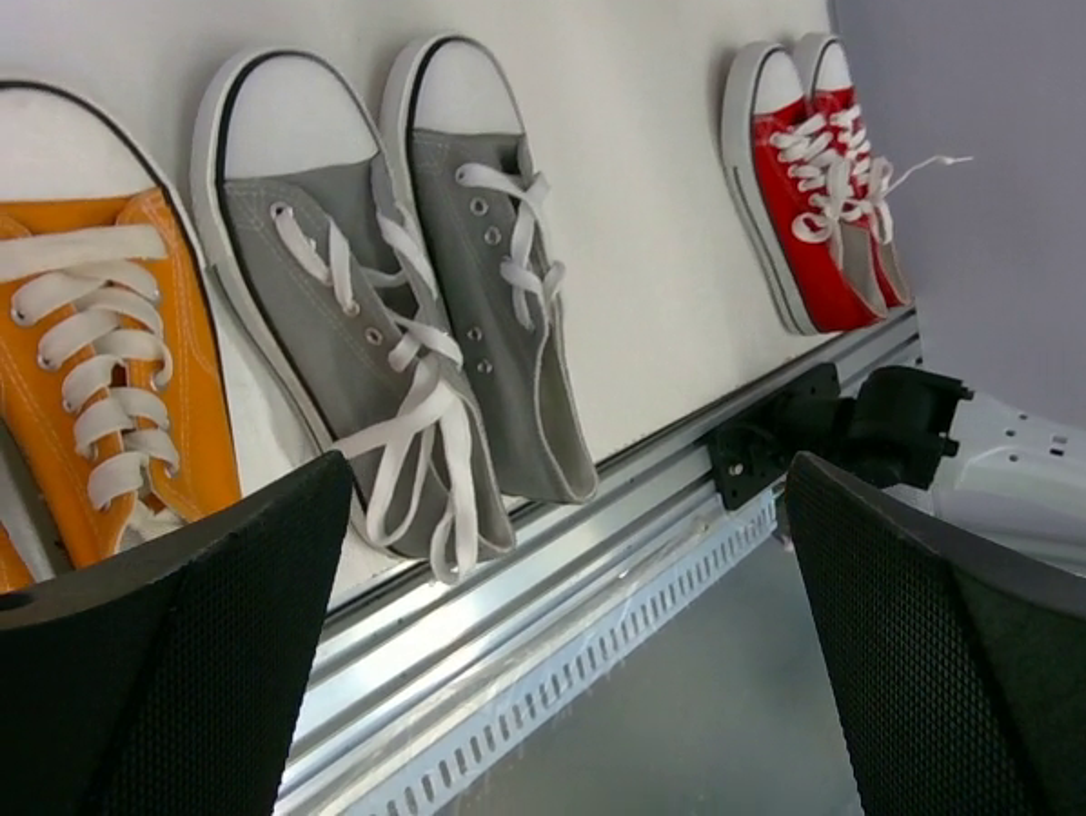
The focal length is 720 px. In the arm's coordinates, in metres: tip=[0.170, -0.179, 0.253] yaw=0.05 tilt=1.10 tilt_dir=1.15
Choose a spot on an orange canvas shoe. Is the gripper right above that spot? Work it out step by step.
Orange canvas shoe: at (111, 369)
Spot straight below the gripper: (245, 440)
Error right in the picture ≈ -0.054 m
Error up in the picture ≈ 0.027 m
Picture right, in the arm's axes = (cos(yaw), sin(yaw)) = (cos(0.05), sin(0.05)) = (0.999, 0.050)
Picture up, in the arm's axes = (-sin(yaw), cos(yaw)) = (-0.050, 0.999)
Move = error right · picture right + error up · picture up = -0.054 · (0.999, 0.050) + 0.027 · (-0.050, 0.999) = (-0.055, 0.024) m
New position = tip + move = (0.170, -0.179) + (-0.055, 0.024) = (0.115, -0.155) m
Distance to move = √((-0.055)² + 0.024²) = 0.060 m
Lined up (within 0.02 m)? 0.060 ≥ 0.02, so no
